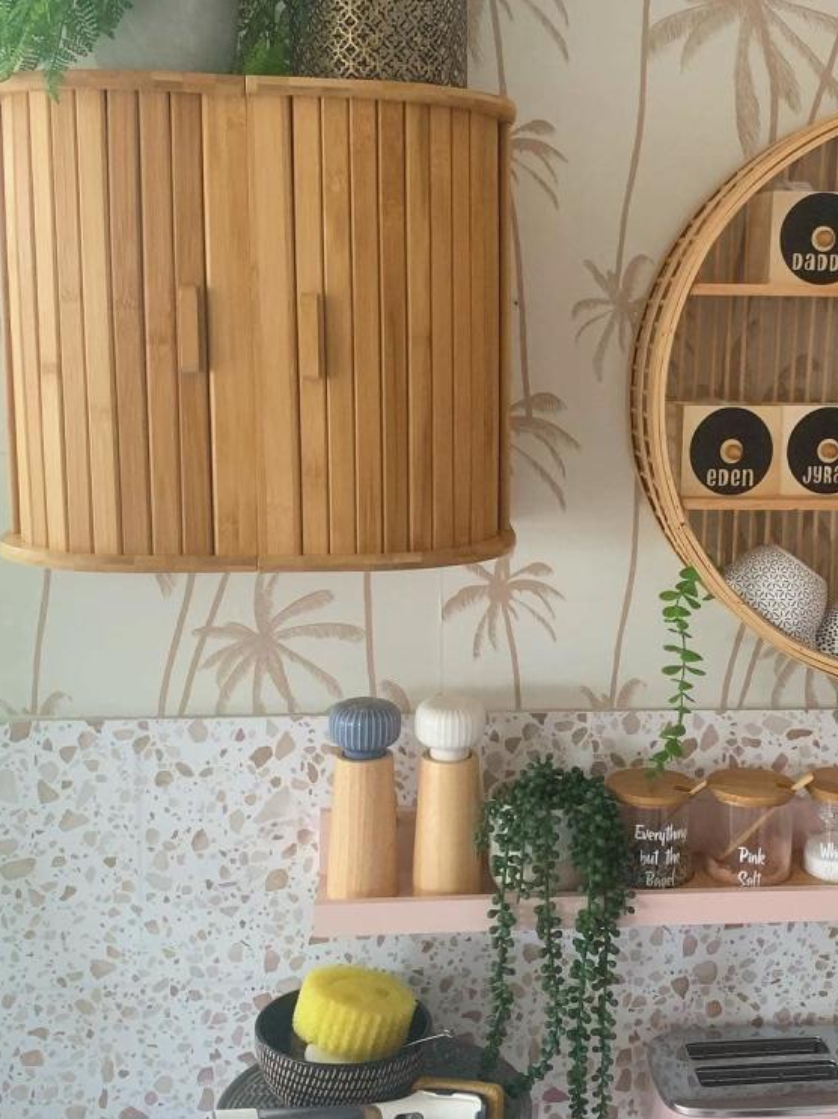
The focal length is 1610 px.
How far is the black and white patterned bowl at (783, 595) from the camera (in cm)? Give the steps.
Edges: (725, 569), (816, 644)
Real size ≈ 12.3 cm
Apparent size = √((816 − 725)² + (644 − 569)²) = 118 px
Depth = focal length × real size ÷ apparent size = 1610 × 12.3 ÷ 118 = 167.8 cm
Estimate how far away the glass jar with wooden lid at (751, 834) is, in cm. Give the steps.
Edges: (751, 768), (751, 887)
Real size ≈ 12.5 cm
Apparent size = 887 − 768 = 119 px
Depth = focal length × real size ÷ apparent size = 1610 × 12.5 ÷ 119 = 169.1 cm
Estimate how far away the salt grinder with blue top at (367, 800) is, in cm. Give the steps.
Edges: (364, 697), (360, 900)
Real size ≈ 20.3 cm
Apparent size = √((364 − 360)² + (900 − 697)²) = 203 px
Depth = focal length × real size ÷ apparent size = 1610 × 20.3 ÷ 203 = 161.0 cm
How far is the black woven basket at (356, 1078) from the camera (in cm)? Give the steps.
Edges: (254, 1036), (436, 1036)
Real size ≈ 17.9 cm
Apparent size = 436 − 254 = 182 px
Depth = focal length × real size ÷ apparent size = 1610 × 17.9 ÷ 182 = 158.3 cm
